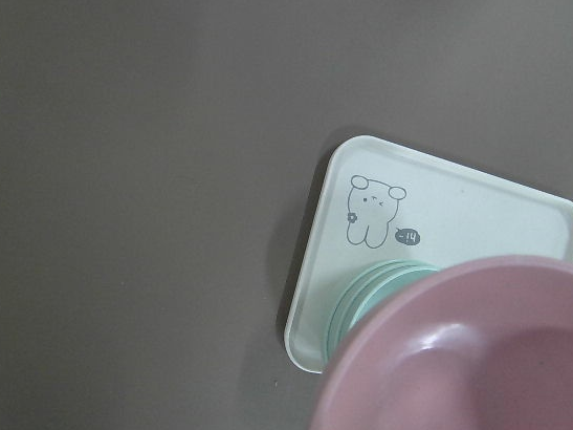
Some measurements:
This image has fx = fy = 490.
Q: farther from camera: point (44, 123) or point (328, 71)?
A: point (328, 71)
Q: farther from camera: point (97, 79) or point (567, 145)?
A: point (567, 145)
Q: farther from camera: point (427, 295) or point (14, 110)?
A: point (14, 110)
Q: How far from the camera would you say point (58, 189) is? In cm, please. Digits only.
A: 37.1
Q: How far apart, point to point, are point (97, 79) and point (567, 145)? In cm, please. Digits only.
A: 47.1
